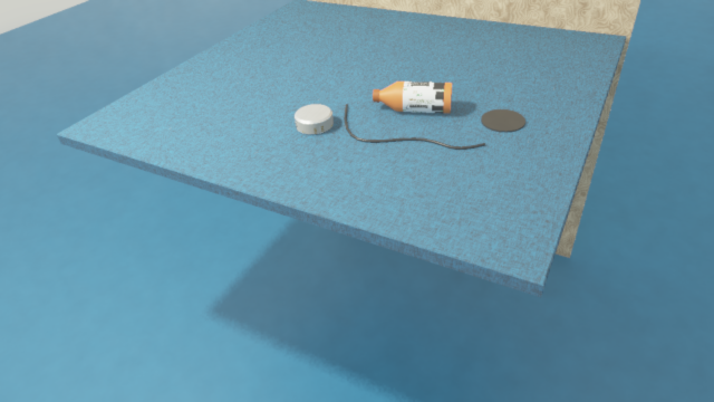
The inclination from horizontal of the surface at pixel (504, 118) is 0 deg.
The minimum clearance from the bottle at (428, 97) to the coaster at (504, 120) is 7cm.
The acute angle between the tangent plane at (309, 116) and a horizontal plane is 2 deg.
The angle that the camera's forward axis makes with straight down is 51 deg.
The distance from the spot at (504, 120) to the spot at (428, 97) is 17cm.
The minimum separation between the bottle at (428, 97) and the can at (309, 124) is 10cm.
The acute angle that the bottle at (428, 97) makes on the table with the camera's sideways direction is 11 deg.
